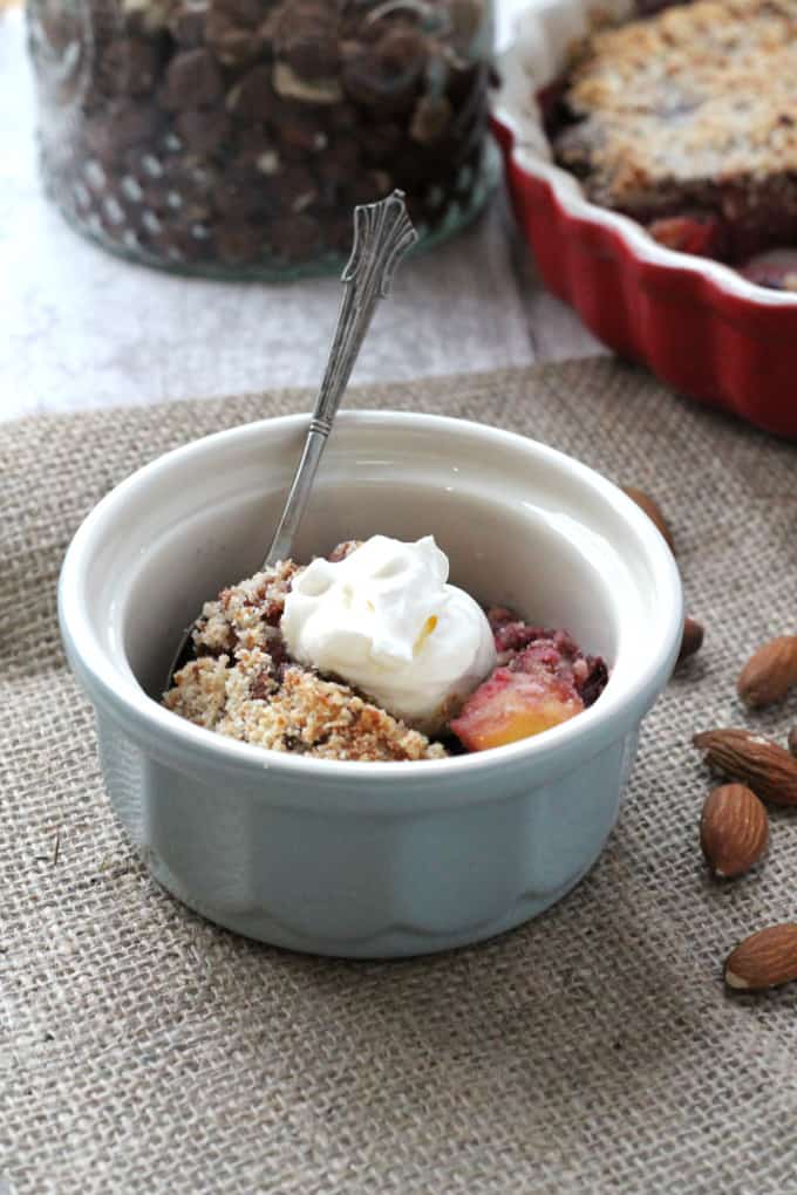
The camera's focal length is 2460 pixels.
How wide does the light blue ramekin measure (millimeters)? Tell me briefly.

Probably around 98 millimetres.

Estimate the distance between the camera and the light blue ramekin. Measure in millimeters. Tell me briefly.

Roughly 381 millimetres from the viewpoint.

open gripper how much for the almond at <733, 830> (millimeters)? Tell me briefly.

Probably around 12 millimetres.

